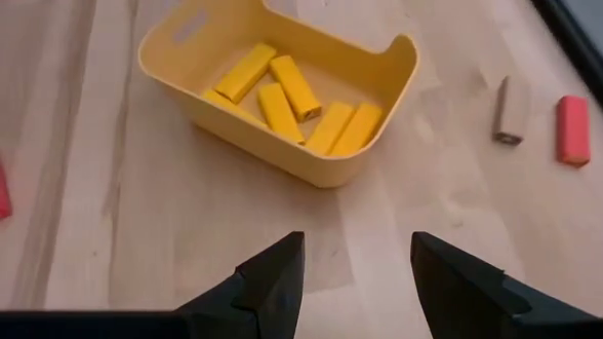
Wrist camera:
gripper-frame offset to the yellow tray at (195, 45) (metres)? 0.134 metres left, 0.070 metres up, 0.231 metres forward.
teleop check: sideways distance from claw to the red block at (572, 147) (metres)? 0.217 metres right.
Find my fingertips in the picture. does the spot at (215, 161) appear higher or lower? Higher.
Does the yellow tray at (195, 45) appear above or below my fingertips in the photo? Above.
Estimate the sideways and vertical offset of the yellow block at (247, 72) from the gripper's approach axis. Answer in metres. 0.091 metres left, 0.046 metres up.
